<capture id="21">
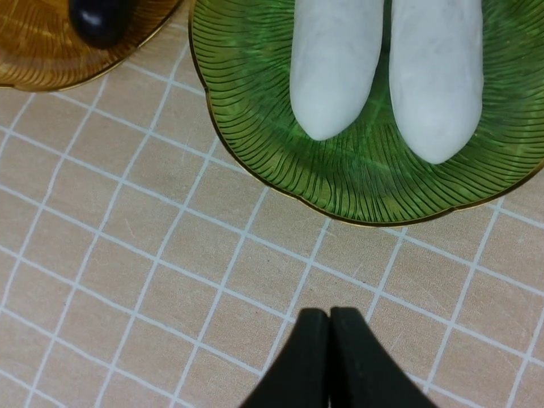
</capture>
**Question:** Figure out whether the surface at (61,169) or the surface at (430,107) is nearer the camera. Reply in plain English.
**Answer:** Closer: the surface at (430,107)

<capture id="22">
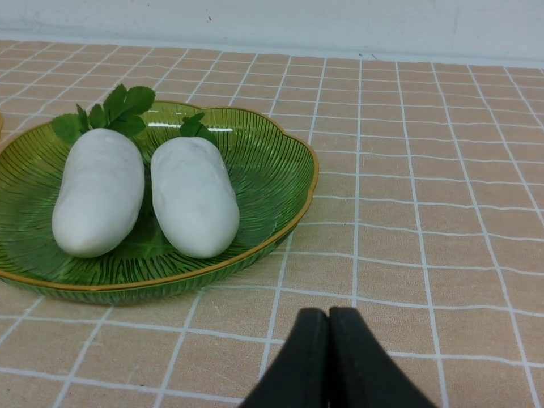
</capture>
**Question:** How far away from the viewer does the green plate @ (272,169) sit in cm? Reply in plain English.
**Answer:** Roughly 43.8cm from the viewpoint.

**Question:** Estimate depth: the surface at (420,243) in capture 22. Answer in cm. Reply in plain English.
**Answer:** Roughly 37.4cm.

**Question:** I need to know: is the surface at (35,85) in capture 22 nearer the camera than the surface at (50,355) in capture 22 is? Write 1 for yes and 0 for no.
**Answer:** 0

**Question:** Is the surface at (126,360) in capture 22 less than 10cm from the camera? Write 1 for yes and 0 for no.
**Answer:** 0

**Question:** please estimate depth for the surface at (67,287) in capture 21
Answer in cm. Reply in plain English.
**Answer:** I'd say 37.4cm.

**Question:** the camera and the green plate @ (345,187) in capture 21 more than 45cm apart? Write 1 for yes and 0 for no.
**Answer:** 0

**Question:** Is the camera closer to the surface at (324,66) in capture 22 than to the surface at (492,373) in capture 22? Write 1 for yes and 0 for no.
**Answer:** 0

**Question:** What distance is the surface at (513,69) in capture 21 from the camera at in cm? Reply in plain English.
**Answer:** That's 33.8cm.

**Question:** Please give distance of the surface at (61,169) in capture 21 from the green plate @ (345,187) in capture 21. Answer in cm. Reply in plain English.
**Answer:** It comes to 20.7cm.

